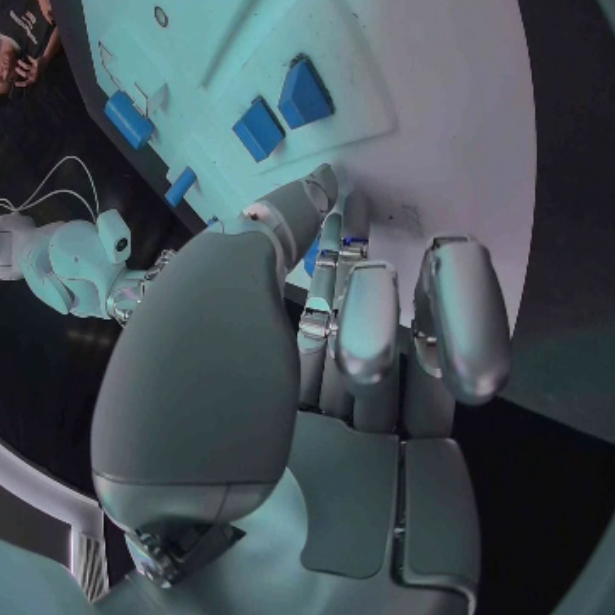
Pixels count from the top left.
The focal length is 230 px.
Question: In terms of distance from the camera, by what margin does the spot at pixel (x=274, y=182) exceed the spot at pixel (x=376, y=87)? (in centimetres)
Answer: roughly 9.3 centimeters

Question: how far away is the spot at pixel (x=264, y=167) from the camera in this shot
(in centimetres)
Answer: roughly 14.3 centimeters

Question: If I'm looking through this camera, how far away is the spot at pixel (x=223, y=169)? (in centimetres)
Answer: roughly 18.4 centimeters

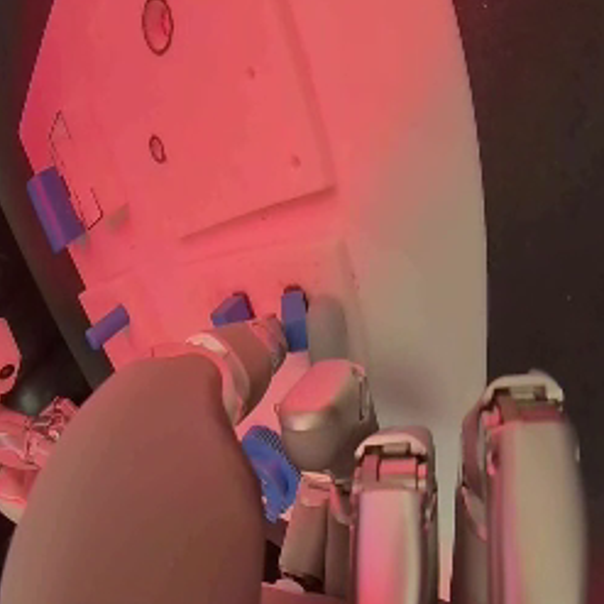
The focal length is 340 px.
Question: In terms of distance from the camera, by what margin does the spot at pixel (x=167, y=326) exceed the spot at pixel (x=297, y=94)? (in centimetres)
Answer: roughly 12.7 centimeters

Question: how far away is the spot at pixel (x=302, y=306) from the camera in this shot
(in centimetres)
Answer: roughly 14.1 centimeters

Question: If I'm looking through this camera, how far away is the spot at pixel (x=40, y=123)? (in centimetres)
Answer: roughly 23.0 centimeters

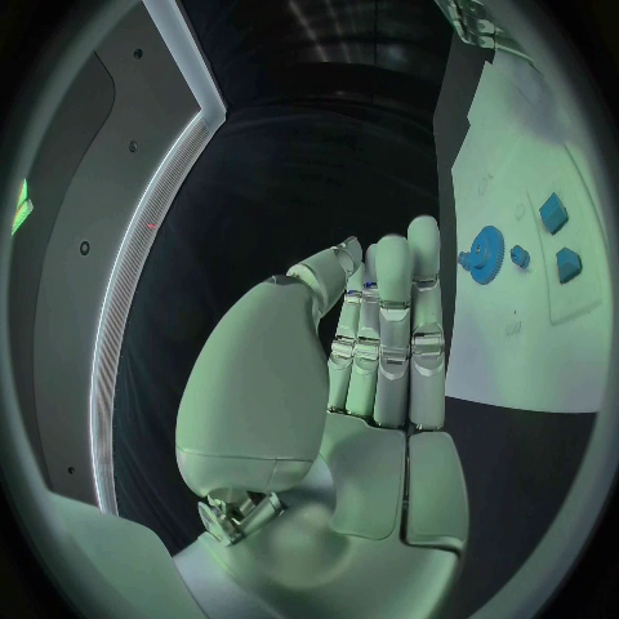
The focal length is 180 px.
Question: In terms of distance from the camera, by what margin does the spot at pixel (x=176, y=265) exceed the spot at pixel (x=218, y=286)? (in centimetres)
Answer: roughly 13.0 centimeters

Question: how far away is the spot at pixel (x=455, y=356) from the camera in this shot
(in centimetres)
Answer: roughly 19.3 centimeters

Question: If I'm looking through this camera, how far away is the spot at pixel (x=415, y=208)? (in centimetres)
Answer: roughly 58.8 centimeters

